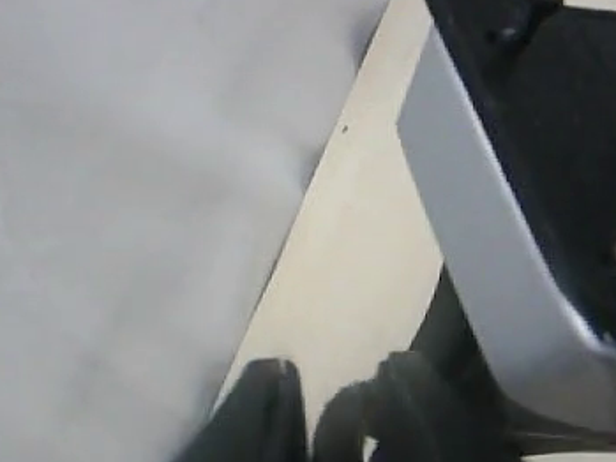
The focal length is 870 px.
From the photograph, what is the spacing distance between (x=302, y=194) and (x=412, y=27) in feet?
0.68

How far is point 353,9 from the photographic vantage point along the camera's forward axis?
872 millimetres

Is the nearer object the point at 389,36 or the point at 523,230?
the point at 523,230

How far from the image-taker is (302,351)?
0.68m

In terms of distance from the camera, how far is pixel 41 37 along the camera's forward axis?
1.957 ft

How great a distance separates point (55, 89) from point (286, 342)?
0.26 metres

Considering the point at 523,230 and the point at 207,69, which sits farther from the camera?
the point at 207,69

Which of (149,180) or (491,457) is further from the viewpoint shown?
(149,180)

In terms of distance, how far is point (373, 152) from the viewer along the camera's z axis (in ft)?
2.53

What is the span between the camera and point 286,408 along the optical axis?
105mm

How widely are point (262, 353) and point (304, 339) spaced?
0.134 ft

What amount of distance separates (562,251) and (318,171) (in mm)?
673

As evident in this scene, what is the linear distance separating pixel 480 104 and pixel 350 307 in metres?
0.54

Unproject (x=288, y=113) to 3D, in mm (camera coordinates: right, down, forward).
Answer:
(-18, -107, 791)

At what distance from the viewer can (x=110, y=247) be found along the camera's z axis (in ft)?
2.09

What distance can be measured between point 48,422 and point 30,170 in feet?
0.56

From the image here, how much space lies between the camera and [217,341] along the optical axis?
2.356 ft

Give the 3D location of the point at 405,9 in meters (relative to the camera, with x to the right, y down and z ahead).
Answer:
(0.099, -0.225, 0.879)

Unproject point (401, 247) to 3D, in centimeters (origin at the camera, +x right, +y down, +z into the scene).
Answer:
(7.4, 1.3, 68.0)

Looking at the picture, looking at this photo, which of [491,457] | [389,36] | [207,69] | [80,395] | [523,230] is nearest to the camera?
[491,457]

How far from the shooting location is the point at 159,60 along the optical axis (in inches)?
26.61

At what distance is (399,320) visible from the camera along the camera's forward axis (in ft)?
2.09

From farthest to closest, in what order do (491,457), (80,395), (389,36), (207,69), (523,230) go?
(389,36) → (207,69) → (80,395) → (523,230) → (491,457)
